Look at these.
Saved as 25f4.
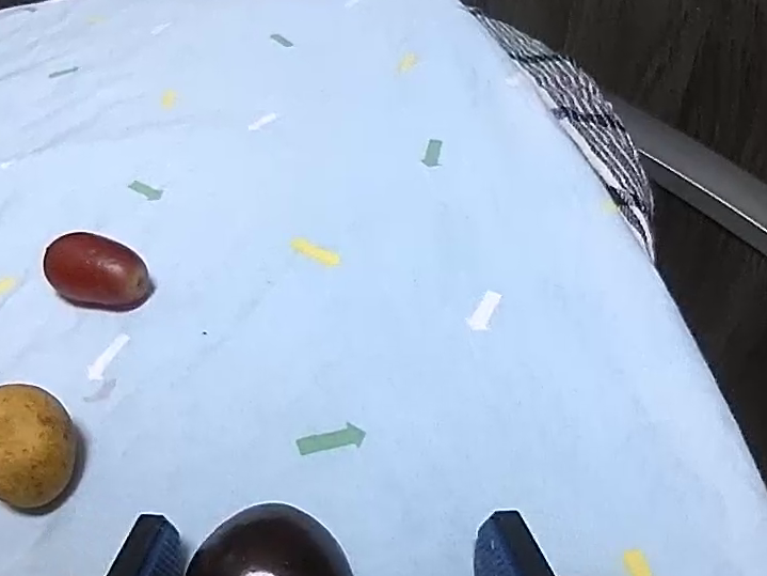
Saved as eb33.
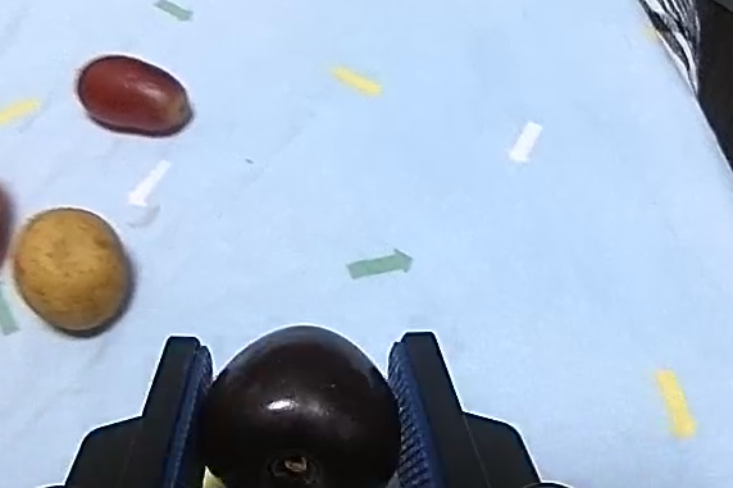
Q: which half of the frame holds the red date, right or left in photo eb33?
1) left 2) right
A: 1
